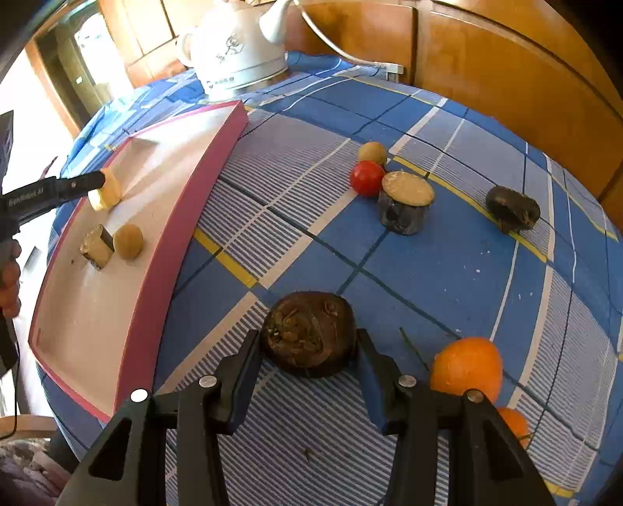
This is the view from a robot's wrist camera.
Prompt: What's the depth of the blue plaid cloth @ (467, 252) in this frame? I need it in centimetres. No need to be exact. Number only.
Response: 14

Prompt: What's the depth of point (223, 420) in this frame? I need it in centimetres. No need to be exact. Number only.
Response: 6

Prompt: What's the depth of point (127, 360) in this frame? I need it in centimetres. No need to be exact. Number only.
Response: 9

Prompt: What's the depth of the dark brown round fruit @ (309, 334) in this frame? I need it in centimetres. No need to be exact. Number only.
Response: 10

Prompt: What's the depth of point (285, 257) in this frame? I need it in centimetres. No need to be exact. Number only.
Response: 15

Prompt: What's the depth of point (485, 391) in this frame? I need it in centimetres. No need to be exact. Number only.
Response: 7

Prompt: Is point (339, 453) out past 4 centimeters from the camera? (yes/no)
Response: yes

